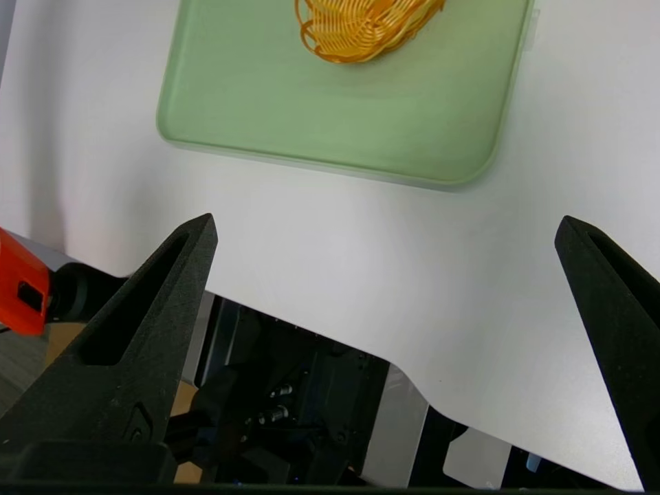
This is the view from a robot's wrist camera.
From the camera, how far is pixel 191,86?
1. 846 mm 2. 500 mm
2
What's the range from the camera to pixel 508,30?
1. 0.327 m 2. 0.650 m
1
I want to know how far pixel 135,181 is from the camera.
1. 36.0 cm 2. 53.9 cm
2
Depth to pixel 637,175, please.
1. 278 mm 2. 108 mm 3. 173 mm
1
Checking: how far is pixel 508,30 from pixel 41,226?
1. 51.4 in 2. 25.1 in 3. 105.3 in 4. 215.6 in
2
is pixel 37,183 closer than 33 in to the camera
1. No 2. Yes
2
